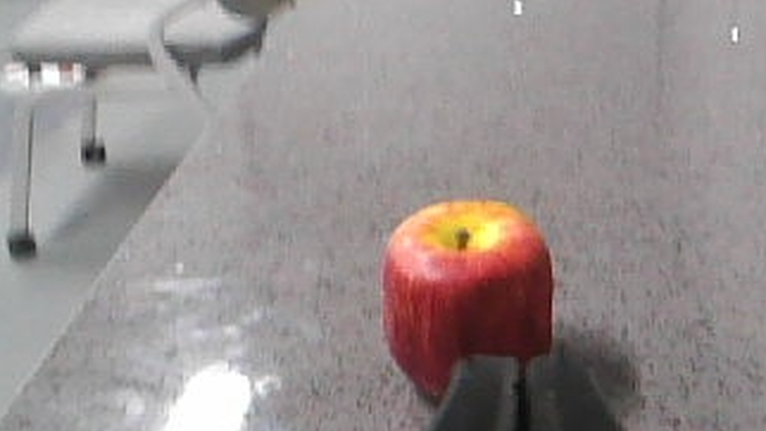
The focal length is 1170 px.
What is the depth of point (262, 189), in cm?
64.0
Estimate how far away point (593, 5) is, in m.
0.94
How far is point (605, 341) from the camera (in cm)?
48.9
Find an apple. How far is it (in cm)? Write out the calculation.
Pixel: (465, 263)
Opposite edges: (384, 298), (550, 298)
Size in the image = 550 - 384 = 166 px
Actual size: about 6.1 cm
Distance = focal length * actual size / size in the image = 1170 * 6.1 / 166 = 43.0 cm
